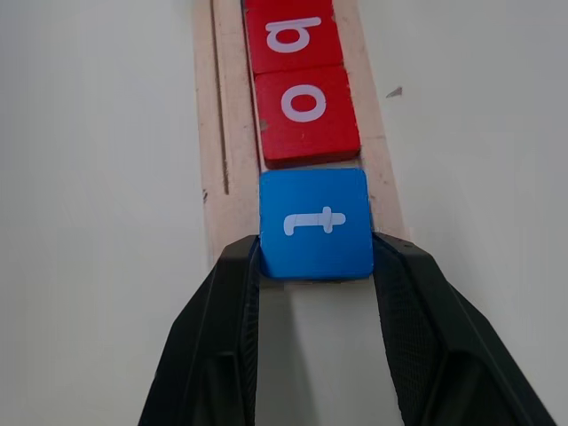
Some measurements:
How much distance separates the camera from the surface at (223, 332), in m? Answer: 0.06m
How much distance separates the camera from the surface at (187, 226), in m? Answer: 0.11m
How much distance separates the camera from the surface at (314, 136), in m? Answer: 0.10m
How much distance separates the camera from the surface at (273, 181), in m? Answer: 0.09m
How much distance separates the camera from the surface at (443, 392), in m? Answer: 0.06m
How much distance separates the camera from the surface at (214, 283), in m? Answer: 0.07m
